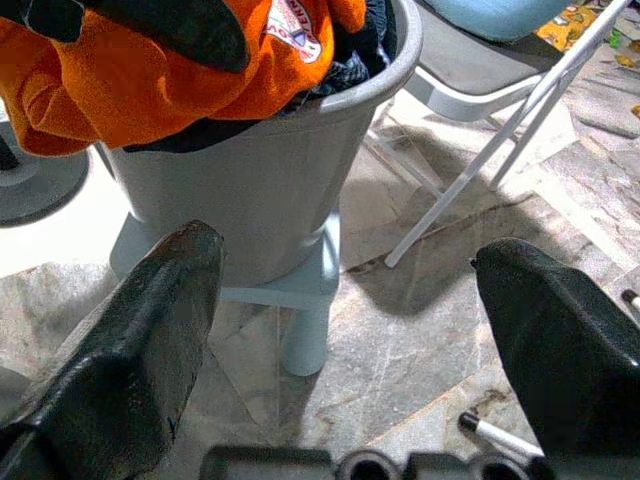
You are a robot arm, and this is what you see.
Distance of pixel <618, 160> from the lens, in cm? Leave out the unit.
127.0

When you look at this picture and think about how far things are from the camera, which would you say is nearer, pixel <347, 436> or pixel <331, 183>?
pixel <331, 183>

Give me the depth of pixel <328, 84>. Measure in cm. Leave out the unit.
27.4

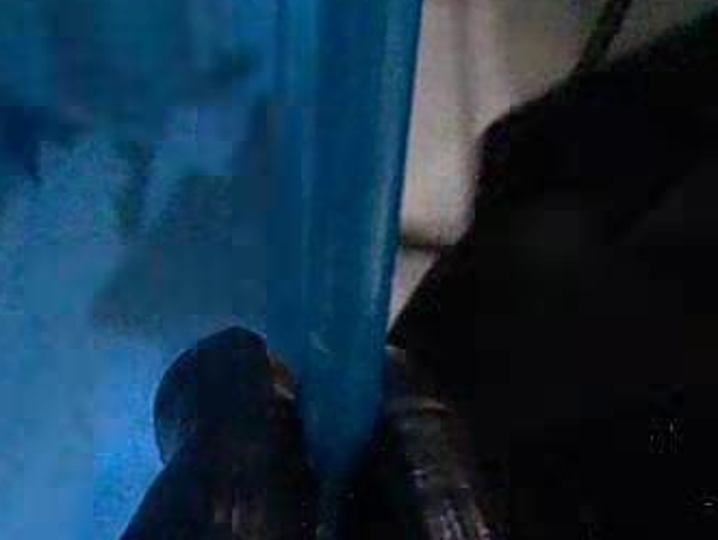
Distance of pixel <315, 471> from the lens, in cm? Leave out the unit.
7.7

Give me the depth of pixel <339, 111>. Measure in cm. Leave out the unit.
6.7

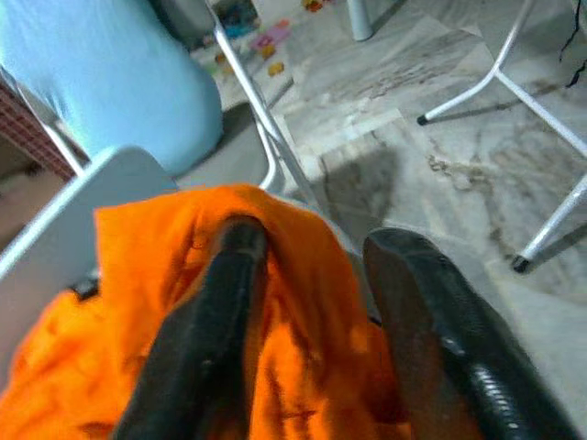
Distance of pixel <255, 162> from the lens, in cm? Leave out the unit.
68.2

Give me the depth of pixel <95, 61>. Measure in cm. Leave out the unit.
66.4

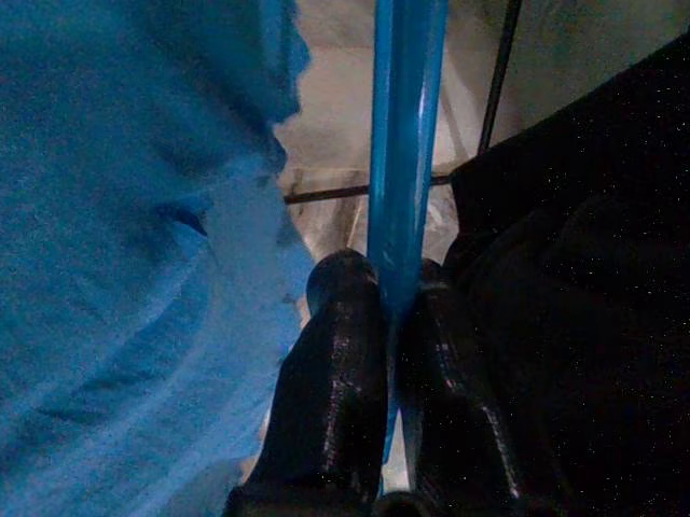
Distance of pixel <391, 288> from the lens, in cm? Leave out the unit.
7.8

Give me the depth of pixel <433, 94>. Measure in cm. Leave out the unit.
6.8

